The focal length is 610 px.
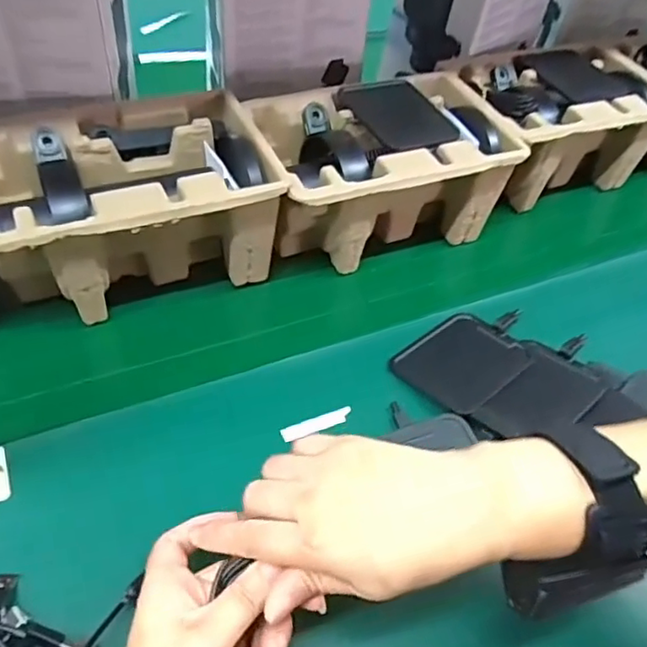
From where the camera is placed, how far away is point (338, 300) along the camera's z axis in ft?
1.874

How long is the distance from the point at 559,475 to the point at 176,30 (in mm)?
812

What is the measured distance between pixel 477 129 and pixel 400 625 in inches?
16.48

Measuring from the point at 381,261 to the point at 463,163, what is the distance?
0.117 m

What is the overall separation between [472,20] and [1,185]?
48.2cm

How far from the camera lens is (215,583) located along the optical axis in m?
0.310

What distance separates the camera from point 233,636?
276mm

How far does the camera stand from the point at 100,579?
16.65 inches

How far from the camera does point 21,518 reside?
0.404 m

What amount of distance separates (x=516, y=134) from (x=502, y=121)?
0.020 m

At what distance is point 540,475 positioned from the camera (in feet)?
0.898

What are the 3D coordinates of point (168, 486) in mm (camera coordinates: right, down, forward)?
(-117, 122, 452)

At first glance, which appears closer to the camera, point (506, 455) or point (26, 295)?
point (506, 455)

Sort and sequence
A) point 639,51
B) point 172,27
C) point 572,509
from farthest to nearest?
point 172,27 > point 639,51 > point 572,509

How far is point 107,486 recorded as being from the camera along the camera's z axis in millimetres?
436

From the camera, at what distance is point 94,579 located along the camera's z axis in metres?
0.421

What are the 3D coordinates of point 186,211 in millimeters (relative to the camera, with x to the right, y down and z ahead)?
(-97, -79, 433)

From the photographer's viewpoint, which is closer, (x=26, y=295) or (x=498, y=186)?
(x=26, y=295)

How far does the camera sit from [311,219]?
50.8 cm

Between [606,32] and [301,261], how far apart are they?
523 millimetres

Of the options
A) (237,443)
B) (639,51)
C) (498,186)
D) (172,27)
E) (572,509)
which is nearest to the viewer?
(572,509)

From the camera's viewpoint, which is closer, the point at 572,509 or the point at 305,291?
the point at 572,509

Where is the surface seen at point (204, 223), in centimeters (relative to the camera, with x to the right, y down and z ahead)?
(-9.8, -8.2, 50.3)
